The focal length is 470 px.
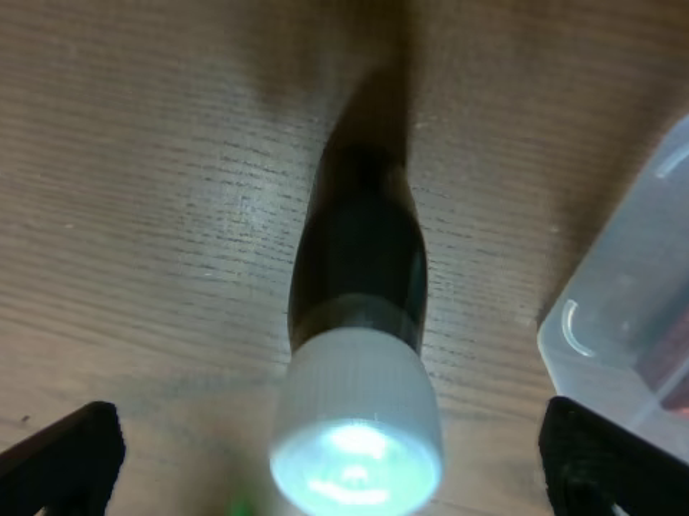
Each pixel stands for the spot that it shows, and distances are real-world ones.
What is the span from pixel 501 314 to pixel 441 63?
10.4 cm

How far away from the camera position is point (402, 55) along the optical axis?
0.148 m

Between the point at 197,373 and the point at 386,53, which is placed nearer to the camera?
the point at 386,53

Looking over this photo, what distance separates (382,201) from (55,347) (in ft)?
0.589

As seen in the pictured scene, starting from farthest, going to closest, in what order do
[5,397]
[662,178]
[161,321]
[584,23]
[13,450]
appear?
[5,397]
[161,321]
[662,178]
[584,23]
[13,450]

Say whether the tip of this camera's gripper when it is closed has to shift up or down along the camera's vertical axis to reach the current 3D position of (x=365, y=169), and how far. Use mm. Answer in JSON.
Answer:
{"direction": "up", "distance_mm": 61}

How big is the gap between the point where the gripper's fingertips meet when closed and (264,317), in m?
0.110

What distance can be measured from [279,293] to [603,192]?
128mm

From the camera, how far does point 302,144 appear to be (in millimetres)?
163

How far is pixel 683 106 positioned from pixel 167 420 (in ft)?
0.832

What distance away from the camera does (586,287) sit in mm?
190

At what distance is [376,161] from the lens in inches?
6.09

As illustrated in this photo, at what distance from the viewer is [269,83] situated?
15.3cm

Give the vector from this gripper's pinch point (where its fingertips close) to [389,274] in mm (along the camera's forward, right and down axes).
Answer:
(11, 16, -30)

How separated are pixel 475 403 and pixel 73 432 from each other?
0.186m

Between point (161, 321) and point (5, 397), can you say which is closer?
point (161, 321)

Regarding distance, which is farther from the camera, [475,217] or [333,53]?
[475,217]

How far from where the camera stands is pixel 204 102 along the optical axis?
0.156 metres

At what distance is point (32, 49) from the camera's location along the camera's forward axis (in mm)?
148

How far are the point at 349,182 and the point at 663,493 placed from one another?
0.324ft

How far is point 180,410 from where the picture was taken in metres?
0.231

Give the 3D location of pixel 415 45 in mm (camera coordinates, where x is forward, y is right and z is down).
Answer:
(147, 22, -67)

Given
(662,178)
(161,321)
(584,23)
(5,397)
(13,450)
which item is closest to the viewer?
(13,450)

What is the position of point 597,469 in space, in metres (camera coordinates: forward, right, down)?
(0.078, 0.041, 0.035)

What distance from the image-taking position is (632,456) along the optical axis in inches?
2.78

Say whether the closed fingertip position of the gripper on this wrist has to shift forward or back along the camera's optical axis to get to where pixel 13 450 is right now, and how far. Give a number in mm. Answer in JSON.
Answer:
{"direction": "back", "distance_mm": 27}

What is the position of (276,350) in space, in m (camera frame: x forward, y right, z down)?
(0.210, -0.031, 0.042)
